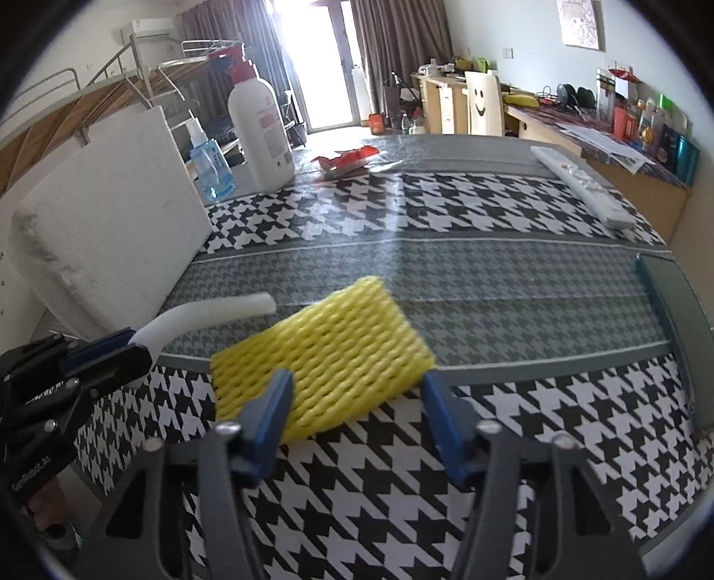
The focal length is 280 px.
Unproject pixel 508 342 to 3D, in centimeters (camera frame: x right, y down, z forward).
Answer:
(8.2, 2.1, 13.2)

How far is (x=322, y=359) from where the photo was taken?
12.7 centimetres

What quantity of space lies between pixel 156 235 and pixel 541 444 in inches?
11.30

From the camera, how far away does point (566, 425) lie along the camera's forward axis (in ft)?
0.31

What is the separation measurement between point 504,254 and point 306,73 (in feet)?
12.99

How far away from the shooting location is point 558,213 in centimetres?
19.9

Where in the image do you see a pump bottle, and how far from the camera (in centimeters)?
(261, 133), 24.9 centimeters

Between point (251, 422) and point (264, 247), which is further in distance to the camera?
point (264, 247)

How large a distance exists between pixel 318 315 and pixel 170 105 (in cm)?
232.9

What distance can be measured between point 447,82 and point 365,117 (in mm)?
2251

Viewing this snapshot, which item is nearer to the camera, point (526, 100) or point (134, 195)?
point (134, 195)

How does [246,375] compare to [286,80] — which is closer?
[246,375]

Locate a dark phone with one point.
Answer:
[678, 330]

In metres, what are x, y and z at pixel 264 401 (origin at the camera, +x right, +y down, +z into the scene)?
(-0.033, 0.035, 0.090)

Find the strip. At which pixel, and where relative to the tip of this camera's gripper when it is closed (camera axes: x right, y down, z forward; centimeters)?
(210,315), offset (-7.9, -3.1, 0.2)

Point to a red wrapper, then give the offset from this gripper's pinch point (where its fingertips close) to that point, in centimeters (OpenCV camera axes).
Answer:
[345,160], offset (-1.4, -19.8, 14.9)

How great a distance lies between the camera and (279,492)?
10.2 cm

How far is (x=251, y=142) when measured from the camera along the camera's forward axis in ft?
0.83

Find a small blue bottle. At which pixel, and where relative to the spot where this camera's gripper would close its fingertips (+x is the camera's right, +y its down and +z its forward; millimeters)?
[210,165], offset (-207, -231, 179)

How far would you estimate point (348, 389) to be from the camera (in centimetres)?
11.7

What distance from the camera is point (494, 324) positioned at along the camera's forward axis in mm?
141

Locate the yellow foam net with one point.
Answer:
[319,357]

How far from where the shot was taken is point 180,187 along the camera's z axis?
210 mm
